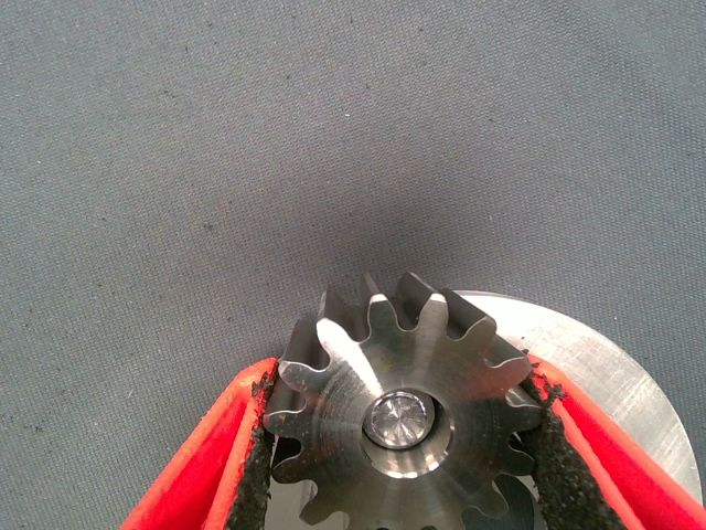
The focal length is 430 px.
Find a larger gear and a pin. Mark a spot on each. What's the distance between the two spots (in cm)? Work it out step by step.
Larger gear: at (342, 403), depth ≈ 7.3 cm
Pin: at (400, 423), depth ≈ 7.6 cm
Gap across the image ≈ 1.1 cm
Depth gap = 7.6 − 7.3 = 0.3 cm
Total distance = √(gap across the image² + depth gap²) = √(1.1² + 0.3²) = 1.1 cm
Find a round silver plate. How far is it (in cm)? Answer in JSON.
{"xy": [600, 369], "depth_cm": 10.8}
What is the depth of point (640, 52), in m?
0.10
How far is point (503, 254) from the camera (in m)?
0.11
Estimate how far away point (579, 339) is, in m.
0.11
